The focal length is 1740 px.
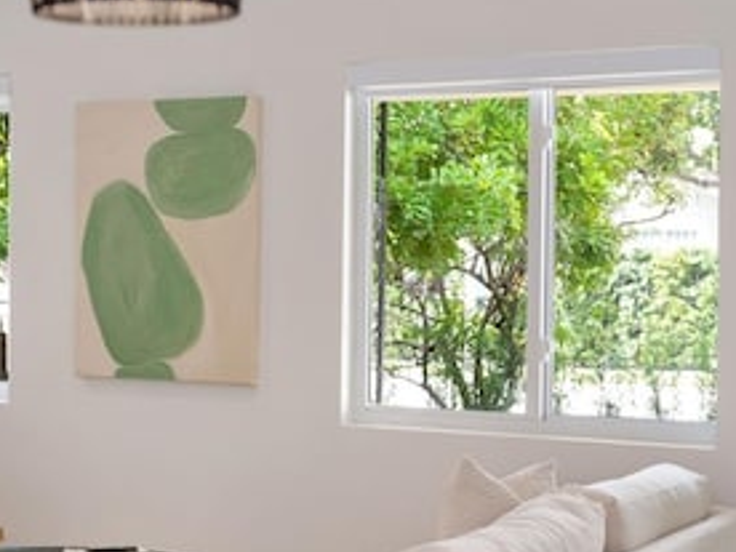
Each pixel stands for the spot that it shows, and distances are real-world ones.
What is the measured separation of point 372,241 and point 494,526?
2.36 meters

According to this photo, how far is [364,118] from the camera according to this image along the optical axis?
634 cm

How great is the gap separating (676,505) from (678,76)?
153 cm

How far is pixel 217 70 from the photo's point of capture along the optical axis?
651 centimetres

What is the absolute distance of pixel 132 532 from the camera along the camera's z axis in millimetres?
6651

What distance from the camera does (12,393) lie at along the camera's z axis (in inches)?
275

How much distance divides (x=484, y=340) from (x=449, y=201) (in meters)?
0.51

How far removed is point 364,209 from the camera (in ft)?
20.9

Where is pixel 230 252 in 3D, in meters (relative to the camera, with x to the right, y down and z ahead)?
(-0.51, -0.09, 6.44)

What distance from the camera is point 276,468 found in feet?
20.9

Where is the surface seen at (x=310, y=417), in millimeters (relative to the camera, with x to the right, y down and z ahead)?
(-209, 514, 6306)

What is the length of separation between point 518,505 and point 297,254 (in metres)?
1.88

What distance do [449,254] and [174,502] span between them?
1.42 metres

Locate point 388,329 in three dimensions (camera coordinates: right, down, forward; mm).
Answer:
(72, 196, 6376)

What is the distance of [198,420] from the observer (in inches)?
257

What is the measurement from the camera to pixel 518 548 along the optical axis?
391 centimetres

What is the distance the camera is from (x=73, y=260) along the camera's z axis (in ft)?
22.4

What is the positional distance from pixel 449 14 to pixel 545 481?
1854 millimetres
